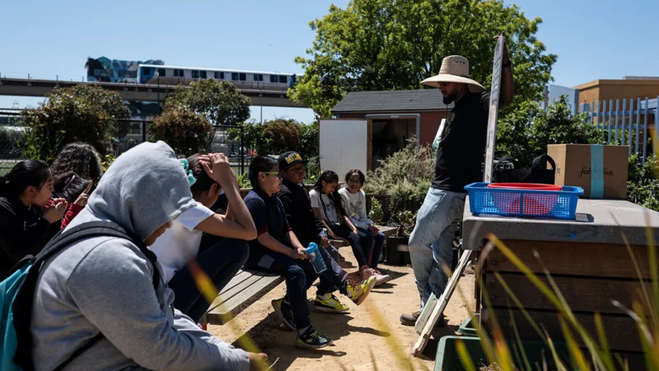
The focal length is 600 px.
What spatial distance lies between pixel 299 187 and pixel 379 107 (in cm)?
1630

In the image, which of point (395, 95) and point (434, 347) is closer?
point (434, 347)

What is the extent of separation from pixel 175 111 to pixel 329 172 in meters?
8.83

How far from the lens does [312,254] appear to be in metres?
4.89

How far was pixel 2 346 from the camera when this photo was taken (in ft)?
5.89

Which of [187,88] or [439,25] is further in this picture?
[187,88]

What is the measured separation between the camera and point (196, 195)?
3.59m

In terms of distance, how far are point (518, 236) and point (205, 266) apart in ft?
5.67

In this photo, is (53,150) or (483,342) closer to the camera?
(483,342)

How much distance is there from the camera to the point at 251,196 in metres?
4.74

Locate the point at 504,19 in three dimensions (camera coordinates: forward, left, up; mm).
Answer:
(33469, -9745, 9261)

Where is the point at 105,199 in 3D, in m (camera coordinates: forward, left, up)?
(1.95, 0.72, -0.04)

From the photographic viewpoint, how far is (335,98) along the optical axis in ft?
110

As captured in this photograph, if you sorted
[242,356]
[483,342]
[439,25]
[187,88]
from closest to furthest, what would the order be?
[483,342], [242,356], [439,25], [187,88]

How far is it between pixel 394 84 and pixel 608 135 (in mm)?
21840

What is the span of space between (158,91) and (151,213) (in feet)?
228

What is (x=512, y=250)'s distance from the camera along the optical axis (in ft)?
10.1

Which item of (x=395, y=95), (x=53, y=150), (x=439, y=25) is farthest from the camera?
(x=439, y=25)

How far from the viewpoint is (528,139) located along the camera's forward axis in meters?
9.95

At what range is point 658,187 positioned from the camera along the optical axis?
846cm

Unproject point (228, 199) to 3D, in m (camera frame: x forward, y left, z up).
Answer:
(3.48, 0.59, -0.08)

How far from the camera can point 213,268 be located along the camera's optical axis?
3.49 m

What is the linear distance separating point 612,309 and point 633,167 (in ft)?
22.1
